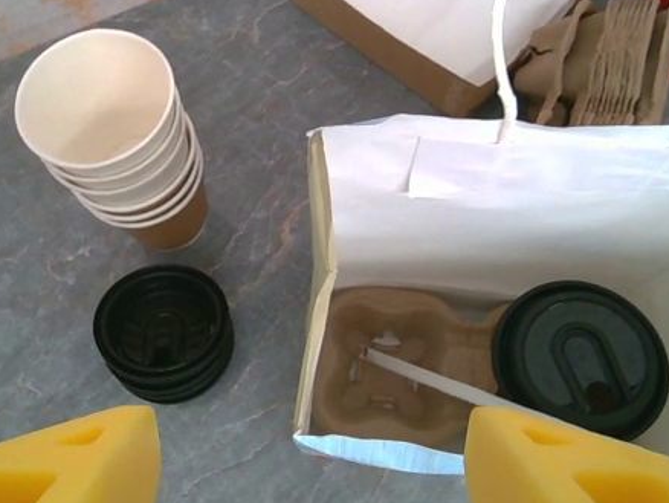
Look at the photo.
the paper bag at pixel (555, 211) distance from viewpoint: 29 centimetres.
nearer the camera, the spot at pixel (349, 168) or the cardboard carrier at pixel (394, 364): The spot at pixel (349, 168).
range to the spot at pixel (402, 237): 32 centimetres.
the takeout coffee at pixel (581, 358) depth (from camera): 33 centimetres.
camera depth of the spot at pixel (463, 353): 42 centimetres.
camera-to-spot at pixel (16, 444) distance: 8 centimetres.
spatial distance the paper bag at pixel (555, 211) to the cardboard carrier at pixel (394, 364): 17 centimetres.
